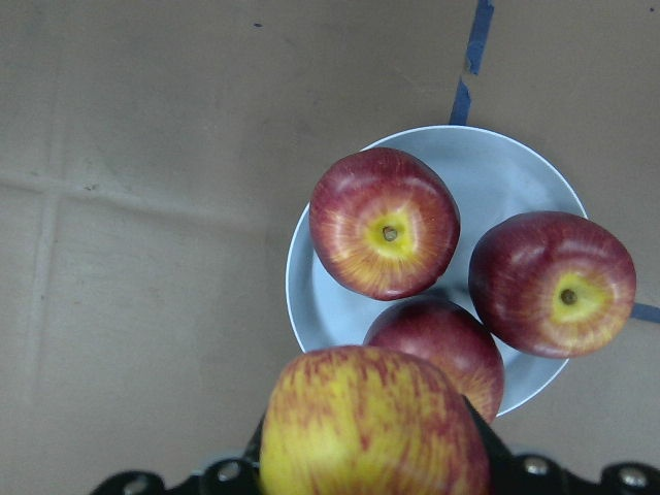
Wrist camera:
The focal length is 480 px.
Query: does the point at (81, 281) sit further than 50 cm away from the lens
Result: No.
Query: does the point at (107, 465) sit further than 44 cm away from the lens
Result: No.
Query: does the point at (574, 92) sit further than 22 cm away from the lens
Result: Yes.
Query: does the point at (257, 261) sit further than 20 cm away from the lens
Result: Yes.
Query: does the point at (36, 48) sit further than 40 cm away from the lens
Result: No.
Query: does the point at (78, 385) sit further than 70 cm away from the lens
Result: No.
